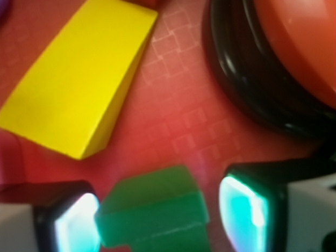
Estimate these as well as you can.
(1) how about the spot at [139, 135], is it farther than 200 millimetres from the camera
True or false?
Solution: False
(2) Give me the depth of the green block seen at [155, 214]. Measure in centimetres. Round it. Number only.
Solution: 5
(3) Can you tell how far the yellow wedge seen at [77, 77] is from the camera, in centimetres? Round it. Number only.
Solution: 5
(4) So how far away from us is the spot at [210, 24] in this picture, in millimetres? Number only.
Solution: 66
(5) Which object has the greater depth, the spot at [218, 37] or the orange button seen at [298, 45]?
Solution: spot at [218, 37]
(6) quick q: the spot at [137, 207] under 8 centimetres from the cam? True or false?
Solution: True
